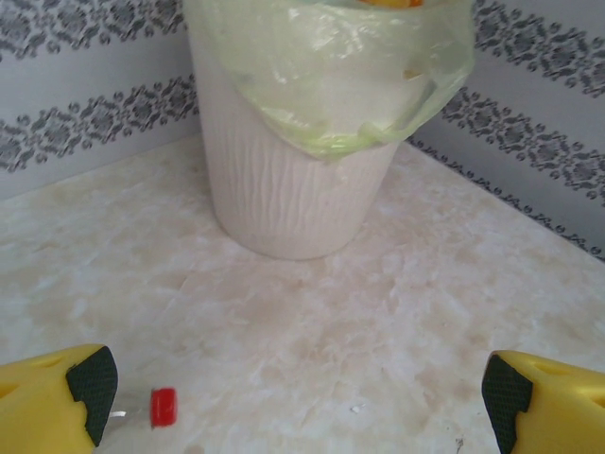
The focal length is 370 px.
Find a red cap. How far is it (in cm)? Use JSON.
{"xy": [164, 407], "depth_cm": 30.5}
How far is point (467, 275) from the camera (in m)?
0.493
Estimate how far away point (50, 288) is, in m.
0.409
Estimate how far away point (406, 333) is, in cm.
42.4
